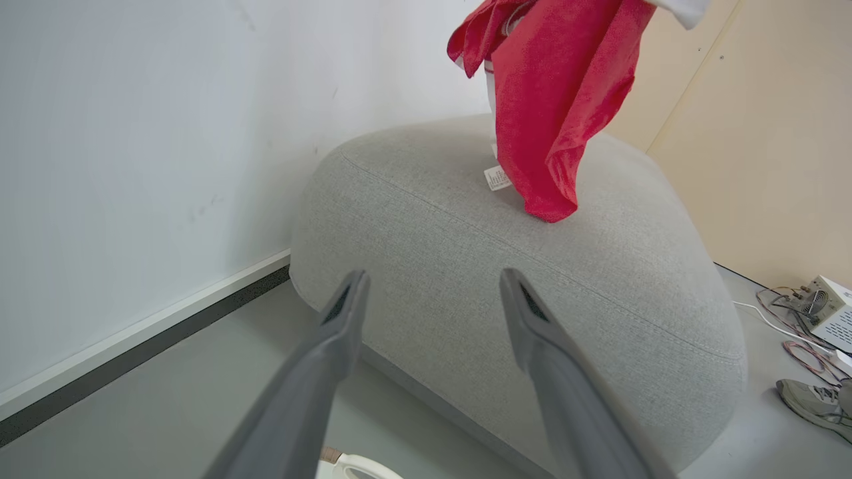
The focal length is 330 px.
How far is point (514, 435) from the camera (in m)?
0.369
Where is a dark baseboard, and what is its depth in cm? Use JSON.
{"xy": [137, 356], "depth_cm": 42.0}
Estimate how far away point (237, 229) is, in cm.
48.6
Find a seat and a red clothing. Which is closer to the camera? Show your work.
Seat: pixel (466, 265), depth: about 34.2 cm
Red clothing: pixel (559, 113), depth: about 28.9 cm
Compare the depths: 28.9 < 34.2
Answer: red clothing
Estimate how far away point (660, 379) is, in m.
0.292
